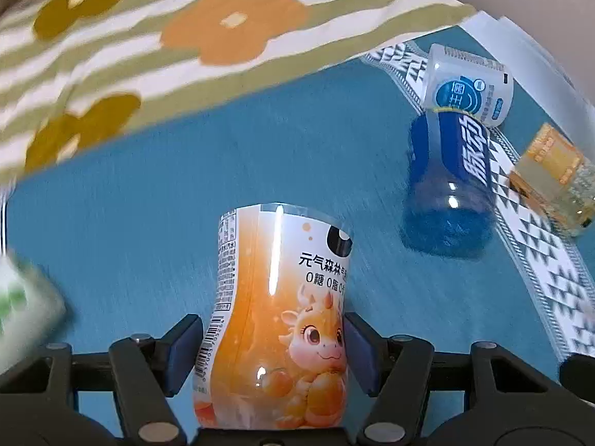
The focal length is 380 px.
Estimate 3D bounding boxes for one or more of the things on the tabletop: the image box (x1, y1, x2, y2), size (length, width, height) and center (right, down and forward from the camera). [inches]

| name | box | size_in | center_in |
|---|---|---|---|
| blue plastic bottle | [402, 109, 494, 257] | [3.4, 2.4, 2.5] | [4.0, -1.1, 10.0] |

